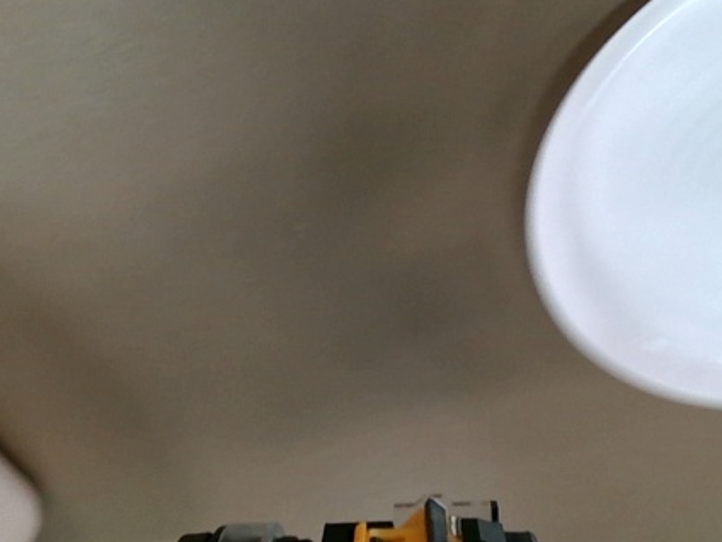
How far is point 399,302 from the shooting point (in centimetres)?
29.8

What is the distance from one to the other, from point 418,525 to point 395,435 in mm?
207

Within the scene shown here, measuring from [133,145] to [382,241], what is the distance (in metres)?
0.109

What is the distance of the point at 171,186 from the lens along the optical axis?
0.945ft

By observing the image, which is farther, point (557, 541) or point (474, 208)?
point (557, 541)

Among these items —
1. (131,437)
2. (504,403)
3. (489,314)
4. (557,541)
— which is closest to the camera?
(489,314)

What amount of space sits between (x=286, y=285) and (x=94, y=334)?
118mm

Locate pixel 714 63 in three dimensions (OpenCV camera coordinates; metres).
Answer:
(0.114, -0.067, 0.210)

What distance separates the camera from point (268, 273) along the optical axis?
0.996 feet

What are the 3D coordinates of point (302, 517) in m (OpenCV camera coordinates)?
(-0.037, 0.155, 0.407)

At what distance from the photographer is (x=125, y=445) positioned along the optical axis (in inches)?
15.82

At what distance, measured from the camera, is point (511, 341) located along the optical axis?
0.296 m

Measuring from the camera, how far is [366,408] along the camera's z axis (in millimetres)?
340

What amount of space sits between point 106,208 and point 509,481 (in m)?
0.245

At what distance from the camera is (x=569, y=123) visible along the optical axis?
0.739 ft

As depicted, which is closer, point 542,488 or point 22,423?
point 542,488

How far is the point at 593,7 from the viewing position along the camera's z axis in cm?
21.4

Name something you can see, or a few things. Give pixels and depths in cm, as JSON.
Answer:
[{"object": "pink plate", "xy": [704, 162], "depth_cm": 22.8}]
